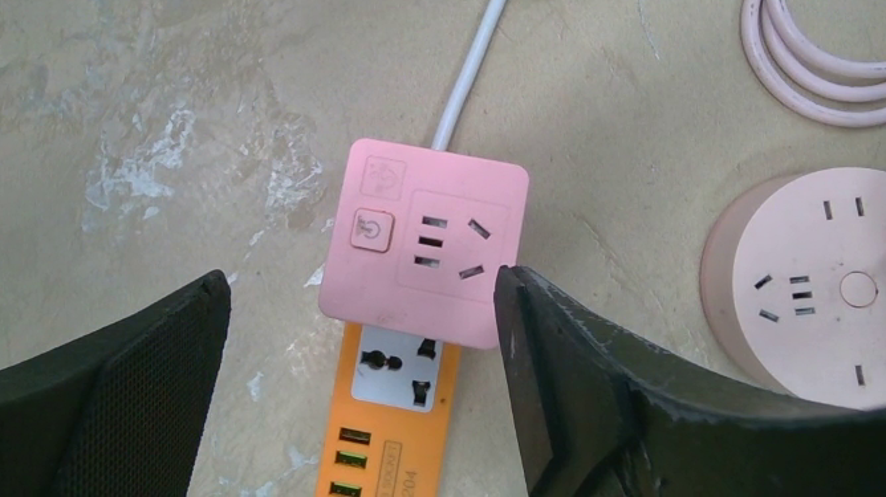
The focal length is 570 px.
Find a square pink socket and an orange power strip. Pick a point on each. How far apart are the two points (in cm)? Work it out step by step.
Square pink socket: pixel (426, 237), depth: about 17.9 cm
Orange power strip: pixel (386, 440), depth: about 22.9 cm
Difference across the image: about 8.8 cm
Depth difference = 22.9 - 17.9 = 5.0 cm
Distance = sqrt(difference across the image^2 + depth difference^2) = sqrt(8.8^2 + 5.0^2) = 10.1 cm
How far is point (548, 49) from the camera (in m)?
0.276
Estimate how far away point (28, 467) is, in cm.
6.4
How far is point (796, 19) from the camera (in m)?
0.270
